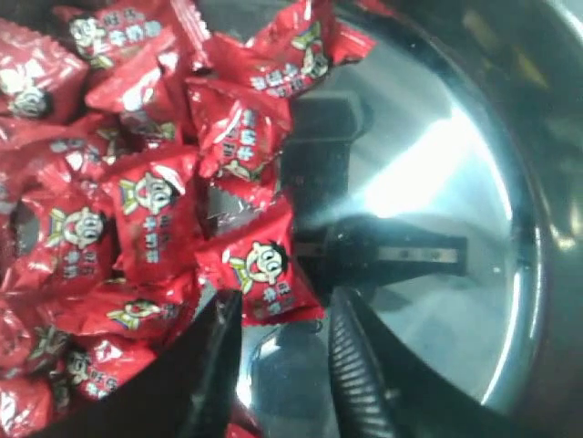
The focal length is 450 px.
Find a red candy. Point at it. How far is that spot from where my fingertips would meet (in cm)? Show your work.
Where the fingertips would meet: pixel (287, 320), depth: about 12.0 cm
Red candy: pixel (41, 75), depth: about 11.3 cm
Ahead = object depth - fingertip depth = 11.3 - 12.0 = -0.7 cm
Right of the fingertips: about -6.2 cm
Down from the fingertips: about -6.3 cm
Straight-line distance = sqrt(ahead^2 + right^2 + down^2) = sqrt((-0.7)^2 + (-6.2)^2 + (-6.3)^2) = 8.9 cm
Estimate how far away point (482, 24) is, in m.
0.111
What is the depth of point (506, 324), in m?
0.139
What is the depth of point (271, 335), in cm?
14.6
